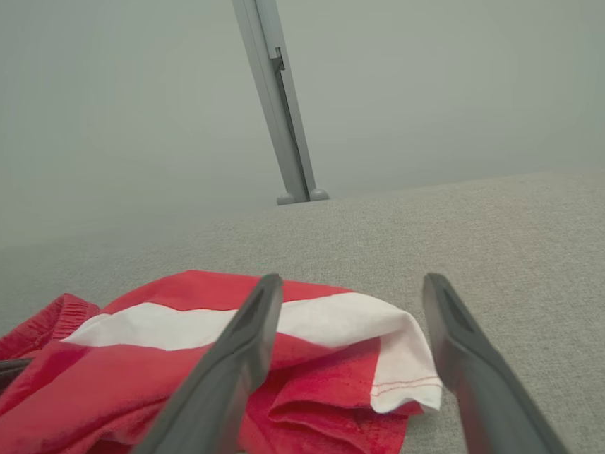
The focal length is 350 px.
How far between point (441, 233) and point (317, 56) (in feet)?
1.48

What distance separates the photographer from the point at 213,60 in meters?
0.65

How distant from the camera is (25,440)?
0.14m

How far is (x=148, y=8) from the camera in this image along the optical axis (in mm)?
624

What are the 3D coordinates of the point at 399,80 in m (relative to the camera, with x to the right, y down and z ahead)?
(0.170, -0.257, 0.614)

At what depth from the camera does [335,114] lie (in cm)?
66.3

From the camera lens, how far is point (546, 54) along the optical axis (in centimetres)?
55.2

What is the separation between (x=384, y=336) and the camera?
0.583 feet

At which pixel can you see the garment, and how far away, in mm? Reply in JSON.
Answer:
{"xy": [397, 359], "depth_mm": 169}

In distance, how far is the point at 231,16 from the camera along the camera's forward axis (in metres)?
0.61

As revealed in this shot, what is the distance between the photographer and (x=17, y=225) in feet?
2.95

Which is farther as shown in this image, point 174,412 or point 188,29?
point 188,29

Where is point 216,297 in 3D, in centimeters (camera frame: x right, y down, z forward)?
(-5.4, 4.5, 22.5)

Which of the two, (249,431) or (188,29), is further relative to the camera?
(188,29)

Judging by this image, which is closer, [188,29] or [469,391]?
[469,391]

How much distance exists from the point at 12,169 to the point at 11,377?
0.79 m

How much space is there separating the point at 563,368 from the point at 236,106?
0.66m

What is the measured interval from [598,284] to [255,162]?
2.068ft
